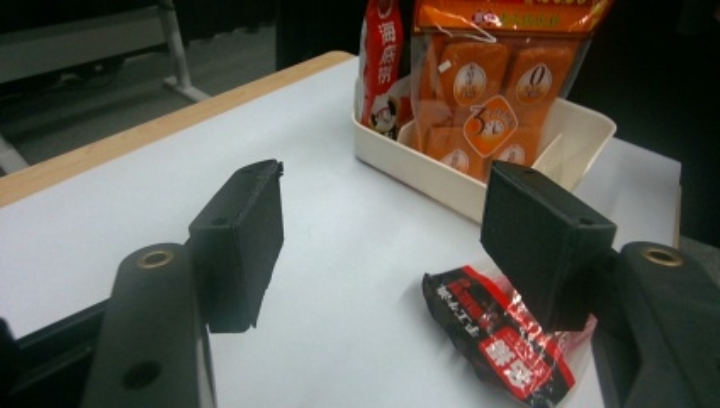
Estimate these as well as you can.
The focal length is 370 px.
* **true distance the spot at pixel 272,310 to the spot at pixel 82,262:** 0.157 m
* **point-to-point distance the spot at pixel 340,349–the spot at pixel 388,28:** 0.276 m
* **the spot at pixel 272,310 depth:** 0.274 m
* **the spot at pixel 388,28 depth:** 0.335 m
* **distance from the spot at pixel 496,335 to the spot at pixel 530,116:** 0.216 m
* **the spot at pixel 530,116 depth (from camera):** 0.360 m
